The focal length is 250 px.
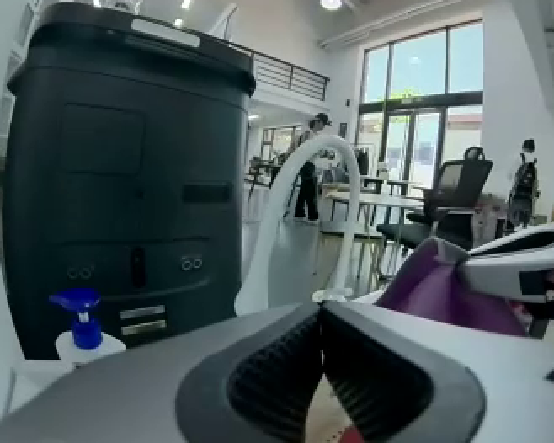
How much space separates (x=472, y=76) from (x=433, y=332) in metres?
5.597

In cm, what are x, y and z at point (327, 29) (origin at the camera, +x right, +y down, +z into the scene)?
(125.0, -514.1, 551.7)

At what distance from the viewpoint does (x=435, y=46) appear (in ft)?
12.795

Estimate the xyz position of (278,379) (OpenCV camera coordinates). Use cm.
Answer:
(-0.1, 5.3, 8.1)

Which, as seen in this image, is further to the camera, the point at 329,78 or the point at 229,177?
the point at 329,78

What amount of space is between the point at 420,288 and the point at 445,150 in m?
5.307

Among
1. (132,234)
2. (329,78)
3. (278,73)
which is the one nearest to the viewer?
(132,234)

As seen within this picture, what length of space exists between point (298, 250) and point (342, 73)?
552.9 centimetres

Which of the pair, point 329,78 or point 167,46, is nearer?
point 167,46

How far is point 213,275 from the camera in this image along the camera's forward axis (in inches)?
24.62

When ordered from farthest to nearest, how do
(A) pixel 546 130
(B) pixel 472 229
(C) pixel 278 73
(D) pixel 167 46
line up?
(C) pixel 278 73
(A) pixel 546 130
(B) pixel 472 229
(D) pixel 167 46

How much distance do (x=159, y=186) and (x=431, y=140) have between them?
538.8 centimetres

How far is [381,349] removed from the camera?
7.0cm

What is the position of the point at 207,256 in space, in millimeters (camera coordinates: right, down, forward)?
(-162, 85, 605)

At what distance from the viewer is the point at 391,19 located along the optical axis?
4.056 m

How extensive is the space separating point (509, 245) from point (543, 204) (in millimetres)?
4603

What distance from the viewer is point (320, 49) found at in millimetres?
5761

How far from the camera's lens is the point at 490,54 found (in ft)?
9.348

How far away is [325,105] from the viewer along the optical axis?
6.448m

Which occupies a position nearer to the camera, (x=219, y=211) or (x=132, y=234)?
(x=132, y=234)

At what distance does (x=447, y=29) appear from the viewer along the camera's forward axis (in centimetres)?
355.7

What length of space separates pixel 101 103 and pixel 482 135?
4973 mm

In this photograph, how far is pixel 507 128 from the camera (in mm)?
2955
